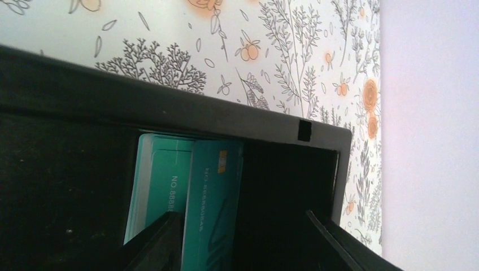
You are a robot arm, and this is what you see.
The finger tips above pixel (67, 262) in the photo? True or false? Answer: true
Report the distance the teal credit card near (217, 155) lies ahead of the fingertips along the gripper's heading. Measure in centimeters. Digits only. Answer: 3.6
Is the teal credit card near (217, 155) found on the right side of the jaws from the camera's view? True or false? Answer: false
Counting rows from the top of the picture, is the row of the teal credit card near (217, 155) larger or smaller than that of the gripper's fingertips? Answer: smaller
